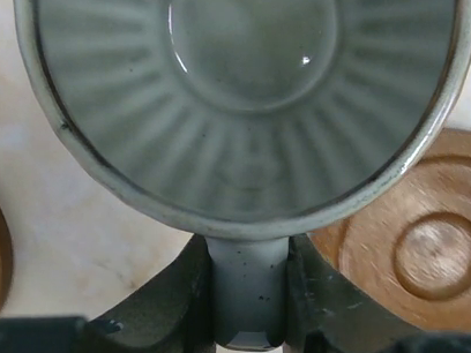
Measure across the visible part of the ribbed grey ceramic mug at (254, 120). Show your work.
True size ≈ 8.4 cm
Opposite edges: (50, 120), (443, 120)
Size in pixels = 443 − 50 = 393 px
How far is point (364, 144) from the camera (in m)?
0.117
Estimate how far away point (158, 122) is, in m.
0.130
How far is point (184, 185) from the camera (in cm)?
11.7
